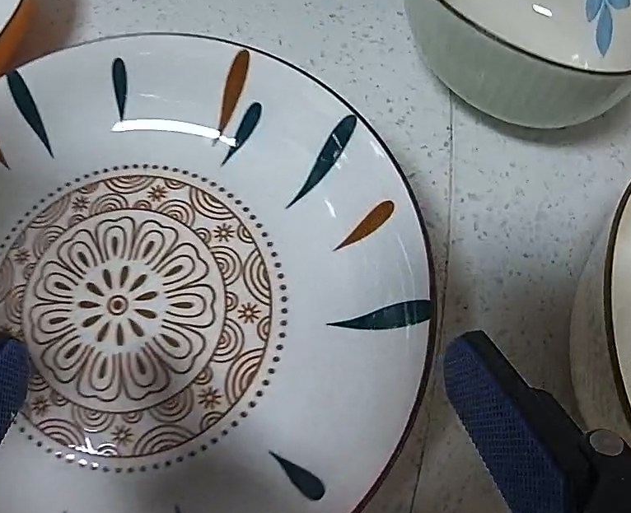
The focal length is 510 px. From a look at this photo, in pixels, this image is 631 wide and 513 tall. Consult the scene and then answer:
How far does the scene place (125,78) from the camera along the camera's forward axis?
0.602ft

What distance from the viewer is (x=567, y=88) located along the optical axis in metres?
0.16

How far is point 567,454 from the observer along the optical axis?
0.230 ft

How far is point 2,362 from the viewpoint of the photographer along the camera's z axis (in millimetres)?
85

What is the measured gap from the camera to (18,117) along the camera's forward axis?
0.566ft

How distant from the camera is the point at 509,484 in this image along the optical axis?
8.1 centimetres

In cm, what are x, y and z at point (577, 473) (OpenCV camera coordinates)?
(4.1, 3.4, 6.6)

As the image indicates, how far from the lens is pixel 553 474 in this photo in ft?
0.22

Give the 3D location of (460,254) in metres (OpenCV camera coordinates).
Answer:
(0.055, 0.000, 0.189)

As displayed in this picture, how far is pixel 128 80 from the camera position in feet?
0.60

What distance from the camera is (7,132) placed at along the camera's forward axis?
172 millimetres
